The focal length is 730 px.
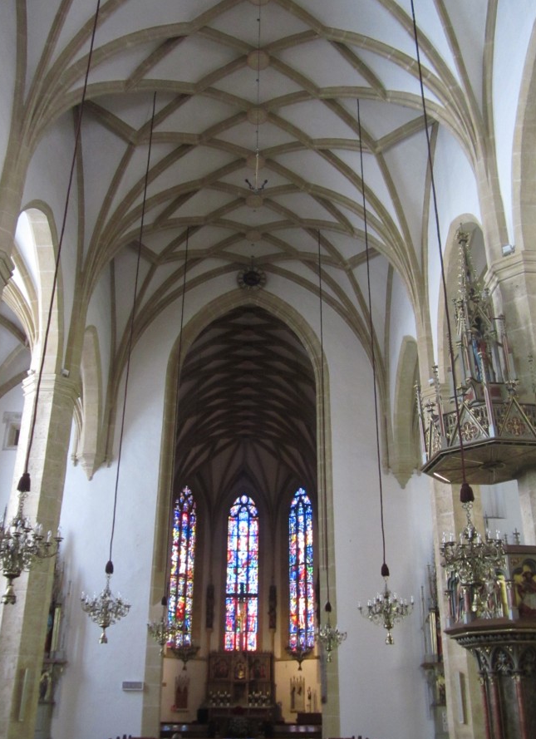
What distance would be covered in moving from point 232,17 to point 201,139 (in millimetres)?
2950

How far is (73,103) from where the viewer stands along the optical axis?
467 inches

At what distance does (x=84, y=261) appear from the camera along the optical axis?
15.0m

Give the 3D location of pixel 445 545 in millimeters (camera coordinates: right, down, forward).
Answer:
(1923, 1905, 7834)

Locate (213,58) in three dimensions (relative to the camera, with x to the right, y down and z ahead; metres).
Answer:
(-0.98, -5.63, 13.38)

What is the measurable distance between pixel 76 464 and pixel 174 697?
50.5 ft

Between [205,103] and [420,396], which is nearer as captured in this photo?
[420,396]

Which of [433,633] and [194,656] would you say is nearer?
[433,633]

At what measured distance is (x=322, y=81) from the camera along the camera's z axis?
13708 mm

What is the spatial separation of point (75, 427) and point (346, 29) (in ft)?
38.3

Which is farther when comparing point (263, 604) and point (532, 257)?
point (263, 604)

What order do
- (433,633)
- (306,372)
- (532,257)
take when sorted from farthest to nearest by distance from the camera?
1. (306,372)
2. (433,633)
3. (532,257)

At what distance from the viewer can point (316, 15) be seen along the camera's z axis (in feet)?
40.7

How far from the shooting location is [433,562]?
1728 cm

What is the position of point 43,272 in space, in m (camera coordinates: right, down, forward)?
(-4.19, -1.82, 13.75)

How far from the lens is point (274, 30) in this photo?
42.2 feet

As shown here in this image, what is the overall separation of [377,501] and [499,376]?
9243 mm

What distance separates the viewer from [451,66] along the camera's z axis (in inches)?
452

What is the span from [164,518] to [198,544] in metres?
15.5

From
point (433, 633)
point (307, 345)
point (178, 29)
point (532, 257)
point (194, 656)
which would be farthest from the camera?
point (194, 656)

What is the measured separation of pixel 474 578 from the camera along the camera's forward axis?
7.36 m

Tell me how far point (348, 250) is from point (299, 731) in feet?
54.1

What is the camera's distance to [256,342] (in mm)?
23733
